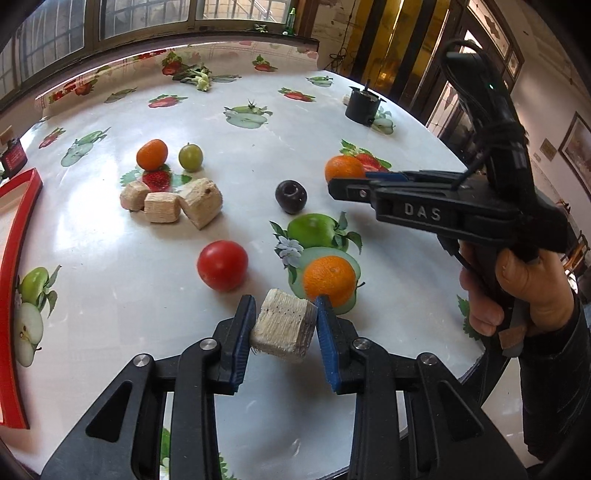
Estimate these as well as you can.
Between the point at (229, 411) and the point at (144, 222), the one closer to the camera is the point at (229, 411).
From the viewpoint of this photo, the point at (260, 97) is 0.364 m away.
How much farther the point at (428, 307) is than the point at (268, 372) from the camera: 0.044 m.
